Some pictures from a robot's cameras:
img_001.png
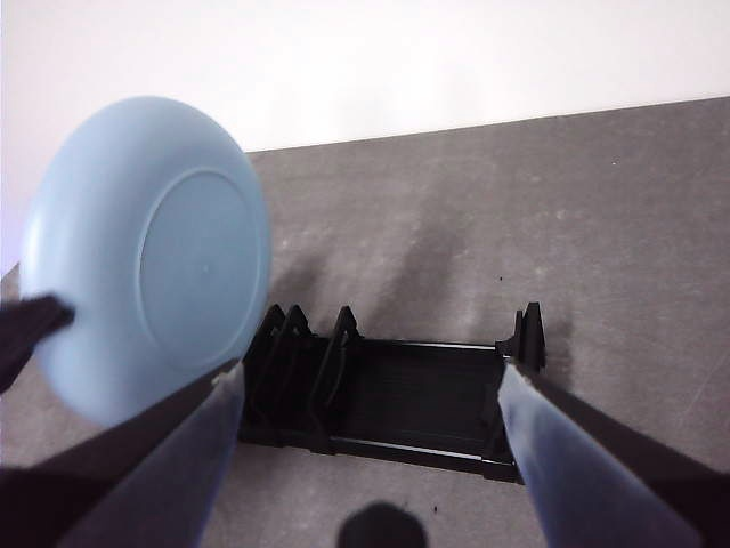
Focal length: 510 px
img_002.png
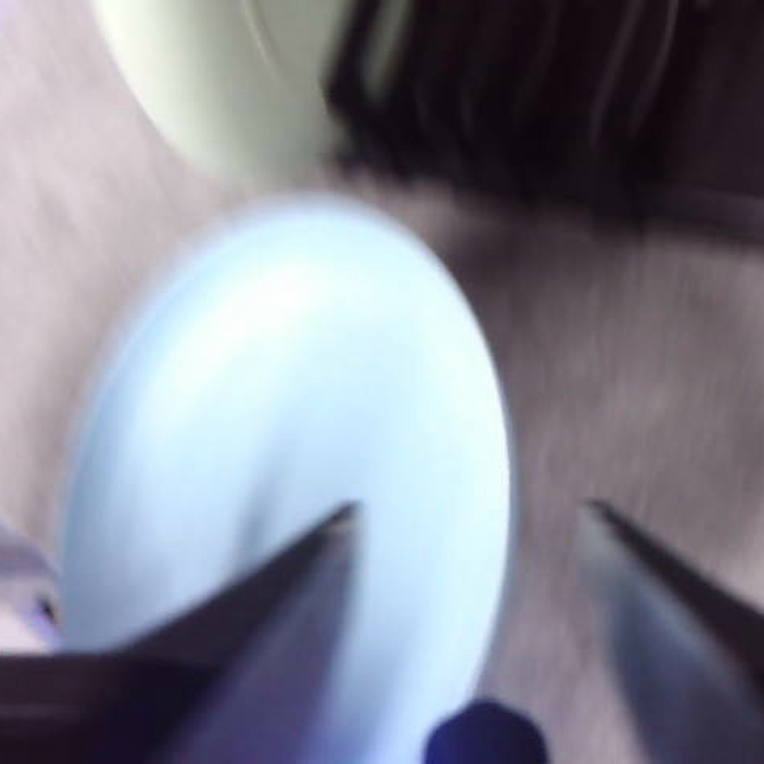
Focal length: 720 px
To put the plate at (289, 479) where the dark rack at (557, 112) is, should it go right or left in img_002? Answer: right
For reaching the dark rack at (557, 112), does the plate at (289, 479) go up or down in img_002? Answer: up
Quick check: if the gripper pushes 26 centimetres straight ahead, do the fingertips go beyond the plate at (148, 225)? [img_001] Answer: yes
